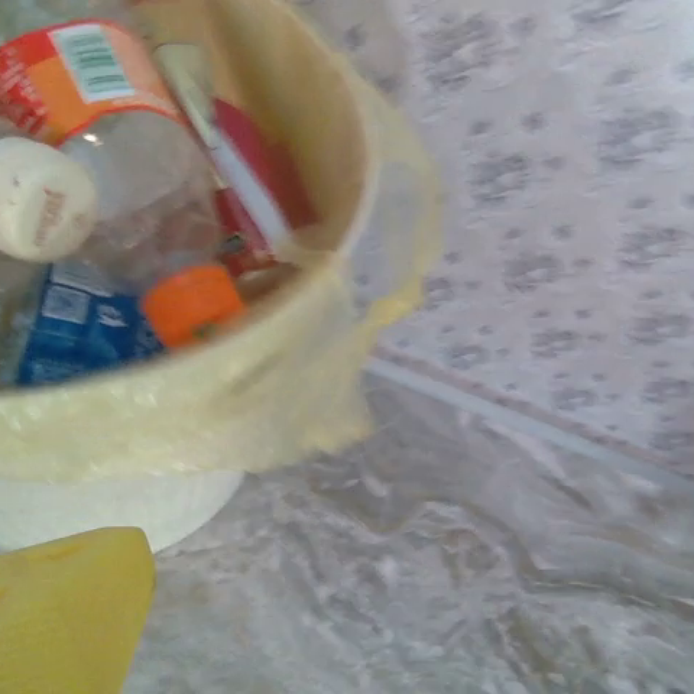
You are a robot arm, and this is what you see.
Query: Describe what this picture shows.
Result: A slightly blurry view of a bin with a pale yellow liner, filled with rubbish such as a clear plastic bottle and wrappers, standing on a marbled floor by a patterned wall.
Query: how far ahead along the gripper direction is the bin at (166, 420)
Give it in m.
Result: about 0.077m
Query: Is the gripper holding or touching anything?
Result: Nothing that can be seen
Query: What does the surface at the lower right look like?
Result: It has a grey marbled pattern with wavy, darker brownish veins.
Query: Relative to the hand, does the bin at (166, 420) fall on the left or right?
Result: left
